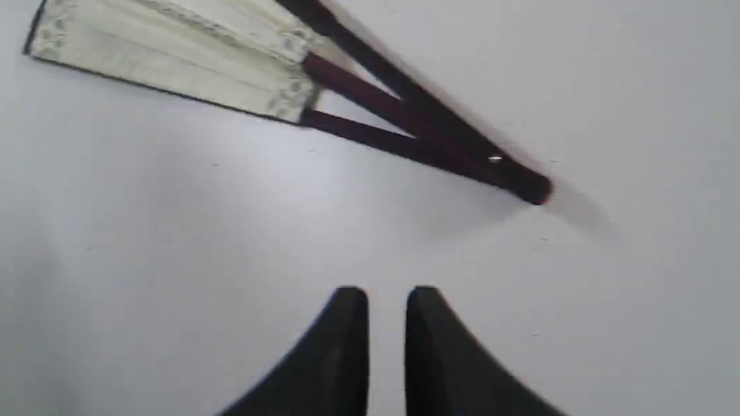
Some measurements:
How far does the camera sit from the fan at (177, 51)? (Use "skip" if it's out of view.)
About 36.2 cm.
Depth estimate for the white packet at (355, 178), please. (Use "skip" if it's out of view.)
skip
